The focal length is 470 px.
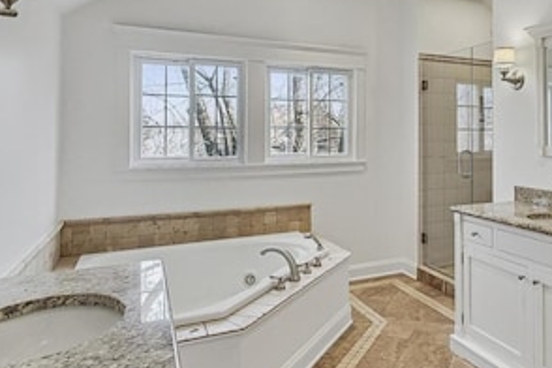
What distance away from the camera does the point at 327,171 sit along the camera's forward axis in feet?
14.1

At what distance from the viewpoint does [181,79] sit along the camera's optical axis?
4.06 metres

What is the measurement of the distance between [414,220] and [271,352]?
2344 millimetres

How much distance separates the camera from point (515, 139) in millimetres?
2972

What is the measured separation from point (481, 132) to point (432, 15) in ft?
3.88

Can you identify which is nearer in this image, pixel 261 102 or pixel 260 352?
pixel 260 352

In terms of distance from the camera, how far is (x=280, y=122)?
428cm

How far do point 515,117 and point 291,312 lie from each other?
1.95m

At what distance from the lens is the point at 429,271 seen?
4114 millimetres

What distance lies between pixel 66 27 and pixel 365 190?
8.73 feet

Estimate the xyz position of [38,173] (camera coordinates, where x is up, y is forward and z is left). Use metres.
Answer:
(0.07, 3.15, 1.31)

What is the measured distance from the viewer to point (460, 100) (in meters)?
4.16

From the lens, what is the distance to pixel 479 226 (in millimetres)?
2539

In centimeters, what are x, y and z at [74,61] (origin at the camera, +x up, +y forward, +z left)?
(89, 377, 136)

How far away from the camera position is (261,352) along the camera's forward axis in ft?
7.81

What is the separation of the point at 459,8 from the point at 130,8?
9.30 ft

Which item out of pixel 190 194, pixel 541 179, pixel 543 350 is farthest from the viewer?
pixel 190 194

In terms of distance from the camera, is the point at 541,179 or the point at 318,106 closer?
the point at 541,179

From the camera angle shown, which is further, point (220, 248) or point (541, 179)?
point (220, 248)

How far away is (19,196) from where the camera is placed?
2.73 metres

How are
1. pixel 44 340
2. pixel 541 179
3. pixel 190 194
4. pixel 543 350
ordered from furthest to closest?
pixel 190 194 > pixel 541 179 > pixel 543 350 > pixel 44 340

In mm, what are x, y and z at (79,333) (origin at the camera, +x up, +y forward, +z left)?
(-409, 1487, 510)

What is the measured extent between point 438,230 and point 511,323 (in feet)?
6.40
